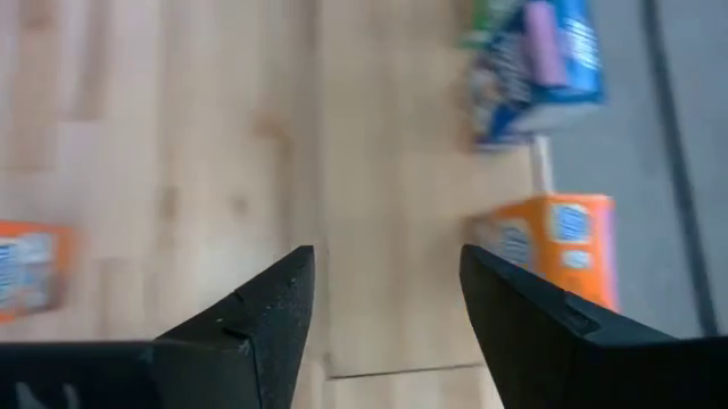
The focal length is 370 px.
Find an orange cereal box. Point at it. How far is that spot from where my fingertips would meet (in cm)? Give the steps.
Where the fingertips would meet: pixel (398, 263), depth ≈ 10.9 cm
Orange cereal box: pixel (36, 244), depth ≈ 28.9 cm
Forward = object depth − fingertip depth = 28.9 − 10.9 = 18.0 cm
Right of the fingertips ≈ -26.8 cm
Down from the fingertips ≈ 1.7 cm
Straight-line distance = √(forward² + right² + down²) = √(18.0² + (-26.8)² + 1.7²) = 32.3 cm
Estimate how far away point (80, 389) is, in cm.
3.4
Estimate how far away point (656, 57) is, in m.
1.413
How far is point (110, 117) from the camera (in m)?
0.351
